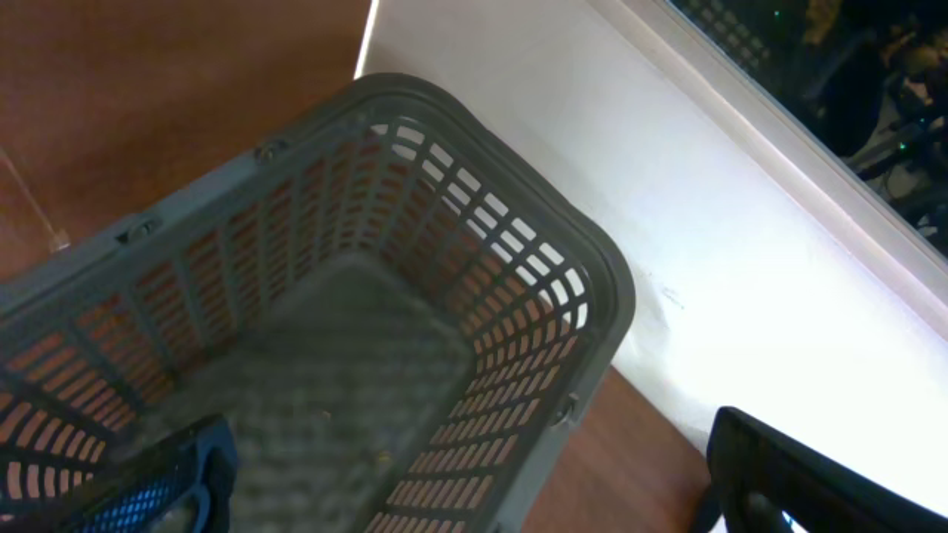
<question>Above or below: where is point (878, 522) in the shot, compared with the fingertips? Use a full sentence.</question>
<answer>In the shot, point (878, 522) is below the fingertips.</answer>
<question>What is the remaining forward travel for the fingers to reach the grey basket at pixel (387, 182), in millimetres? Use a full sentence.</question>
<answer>Along the tool axis, the grey basket at pixel (387, 182) sits beyond the tool tip by 428 millimetres.</answer>
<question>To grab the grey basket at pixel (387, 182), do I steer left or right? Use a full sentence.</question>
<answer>In this image, the grey basket at pixel (387, 182) sits on the gripper's left.</answer>
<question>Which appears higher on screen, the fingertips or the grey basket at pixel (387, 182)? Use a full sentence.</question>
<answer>In the camera image, the grey basket at pixel (387, 182) appears higher than the fingertips.</answer>
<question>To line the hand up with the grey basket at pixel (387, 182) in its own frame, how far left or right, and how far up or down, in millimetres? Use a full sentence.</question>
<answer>Aligning the claw with the grey basket at pixel (387, 182) in the gripper frame takes 95 millimetres to the left and 72 millimetres down.</answer>
